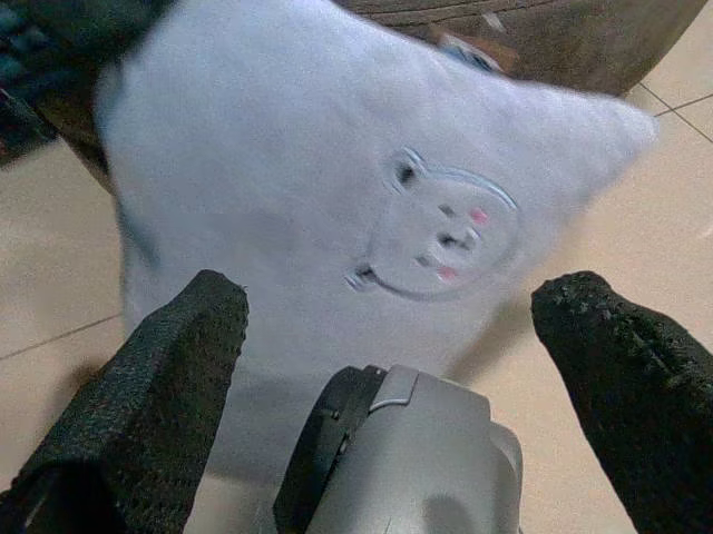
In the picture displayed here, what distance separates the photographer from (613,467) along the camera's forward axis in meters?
0.078

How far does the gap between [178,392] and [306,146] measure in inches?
6.31

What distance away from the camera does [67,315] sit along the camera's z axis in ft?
1.929

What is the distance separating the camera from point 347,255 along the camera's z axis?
9.20 inches

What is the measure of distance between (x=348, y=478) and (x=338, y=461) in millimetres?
17

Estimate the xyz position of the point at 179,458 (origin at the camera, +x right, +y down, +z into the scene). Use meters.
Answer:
(-0.027, 0.030, 0.070)

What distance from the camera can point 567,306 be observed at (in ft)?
0.295

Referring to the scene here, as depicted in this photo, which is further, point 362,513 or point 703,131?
point 703,131

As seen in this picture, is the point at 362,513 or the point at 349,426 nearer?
the point at 362,513

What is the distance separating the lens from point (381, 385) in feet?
0.589

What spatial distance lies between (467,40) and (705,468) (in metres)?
0.280

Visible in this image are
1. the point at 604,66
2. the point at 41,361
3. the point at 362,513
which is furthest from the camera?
the point at 41,361

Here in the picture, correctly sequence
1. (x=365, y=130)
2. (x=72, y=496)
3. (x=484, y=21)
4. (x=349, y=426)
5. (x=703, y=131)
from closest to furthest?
(x=72, y=496) → (x=349, y=426) → (x=365, y=130) → (x=484, y=21) → (x=703, y=131)

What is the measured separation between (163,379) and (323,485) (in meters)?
0.121

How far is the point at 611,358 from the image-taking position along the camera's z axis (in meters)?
0.077

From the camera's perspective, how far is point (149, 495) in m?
0.063

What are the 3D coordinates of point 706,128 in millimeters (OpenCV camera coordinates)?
(567, -221, 721)

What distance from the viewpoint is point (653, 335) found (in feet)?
0.226

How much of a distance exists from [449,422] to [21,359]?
1.980 ft

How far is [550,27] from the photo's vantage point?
0.964 ft

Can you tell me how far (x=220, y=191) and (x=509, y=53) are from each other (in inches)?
8.47

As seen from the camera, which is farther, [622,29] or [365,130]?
[622,29]

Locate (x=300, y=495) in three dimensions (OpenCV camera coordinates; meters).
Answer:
(-0.021, 0.089, 0.174)
